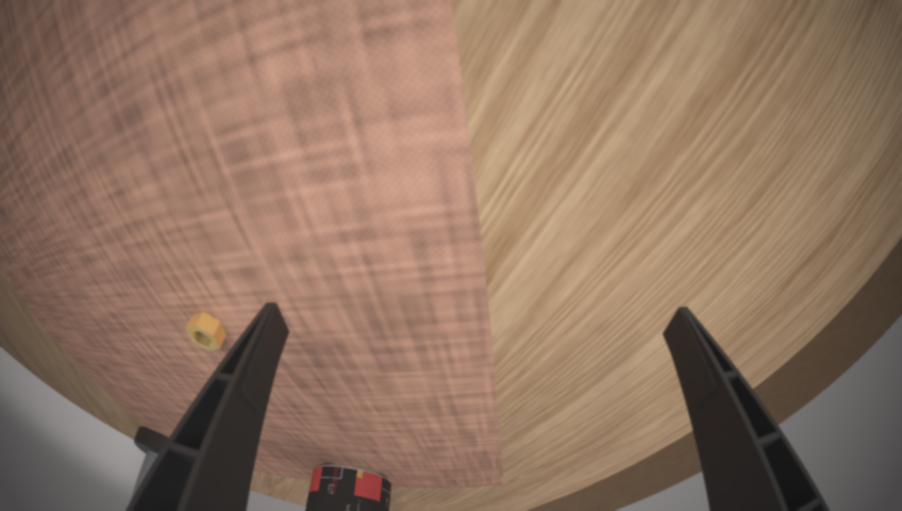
The nut near column 207, row 328 lies roughly twelve centimetres from the fingertips.
The left-right offset of the point at column 842, row 199 with respect to the end effector is sixteen centimetres to the right.
From the end effector fingertips to the point at column 133, row 348 it is twenty-two centimetres.
